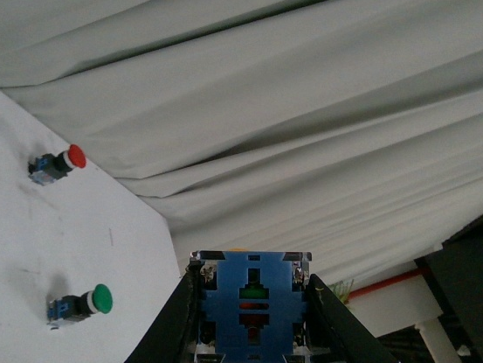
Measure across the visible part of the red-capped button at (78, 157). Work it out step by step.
Physical size: about 3.2 cm
Endpoints: (69, 148), (85, 164)
Size in pixels = sqrt((85 - 69)^2 + (164 - 148)^2) = 23 px
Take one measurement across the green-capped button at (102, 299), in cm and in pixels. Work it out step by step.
Physical size: about 3.4 cm
Endpoints: (102, 284), (102, 312)
Size in pixels = 312 - 284 = 28 px
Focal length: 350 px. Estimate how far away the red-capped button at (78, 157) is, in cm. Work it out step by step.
Depth = focal length * physical size / size in pixels = 350 * 3.2 / 23 = 48.7 cm
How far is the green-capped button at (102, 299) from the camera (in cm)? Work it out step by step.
Depth = focal length * physical size / size in pixels = 350 * 3.4 / 28 = 42.5 cm
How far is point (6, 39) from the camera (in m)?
0.412
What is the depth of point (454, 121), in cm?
84.5
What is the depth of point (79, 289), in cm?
51.1
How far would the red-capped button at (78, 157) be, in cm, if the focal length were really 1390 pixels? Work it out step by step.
Depth = focal length * physical size / size in pixels = 1390 * 3.2 / 23 = 193.4 cm
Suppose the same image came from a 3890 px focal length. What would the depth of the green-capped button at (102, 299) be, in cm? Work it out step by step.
Depth = focal length * physical size / size in pixels = 3890 * 3.4 / 28 = 472.4 cm
